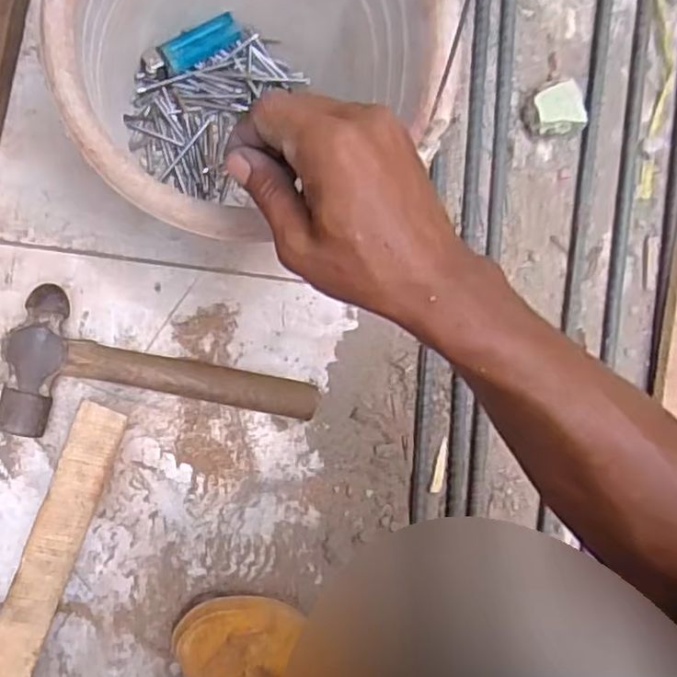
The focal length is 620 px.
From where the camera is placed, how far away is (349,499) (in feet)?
1.814

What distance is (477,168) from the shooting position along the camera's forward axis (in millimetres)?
624

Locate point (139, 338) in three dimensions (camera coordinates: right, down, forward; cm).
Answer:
(-17.0, 0.2, 50.4)

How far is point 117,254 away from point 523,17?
1.387ft

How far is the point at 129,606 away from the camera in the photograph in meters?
0.476

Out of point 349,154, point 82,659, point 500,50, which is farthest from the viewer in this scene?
point 500,50

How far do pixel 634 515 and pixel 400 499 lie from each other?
0.856 ft

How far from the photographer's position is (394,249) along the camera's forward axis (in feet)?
0.957

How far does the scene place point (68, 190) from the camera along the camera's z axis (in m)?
0.496

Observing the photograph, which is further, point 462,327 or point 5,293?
point 5,293

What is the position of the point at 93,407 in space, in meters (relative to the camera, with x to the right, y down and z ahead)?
(-0.183, 0.052, 0.430)

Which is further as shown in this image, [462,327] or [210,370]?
[210,370]

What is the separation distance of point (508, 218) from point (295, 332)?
225 millimetres

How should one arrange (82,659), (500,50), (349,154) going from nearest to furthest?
(349,154) < (82,659) < (500,50)

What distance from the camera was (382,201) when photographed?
28.7 centimetres

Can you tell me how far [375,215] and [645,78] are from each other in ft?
1.702

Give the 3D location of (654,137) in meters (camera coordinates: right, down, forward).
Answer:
(0.276, -0.176, 0.697)

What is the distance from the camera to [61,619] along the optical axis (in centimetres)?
45.3

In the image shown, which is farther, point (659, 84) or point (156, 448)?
point (659, 84)

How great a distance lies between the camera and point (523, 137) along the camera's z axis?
644 millimetres

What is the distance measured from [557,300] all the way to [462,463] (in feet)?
0.575

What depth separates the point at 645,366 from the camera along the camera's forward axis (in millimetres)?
660

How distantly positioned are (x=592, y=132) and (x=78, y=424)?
537mm
